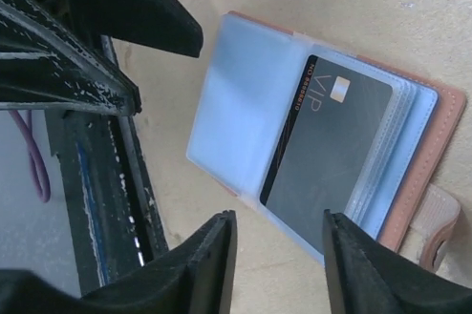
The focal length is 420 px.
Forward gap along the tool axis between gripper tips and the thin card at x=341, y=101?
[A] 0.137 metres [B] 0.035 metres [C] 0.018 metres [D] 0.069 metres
D
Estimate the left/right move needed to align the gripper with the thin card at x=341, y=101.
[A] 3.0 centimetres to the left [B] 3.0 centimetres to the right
B
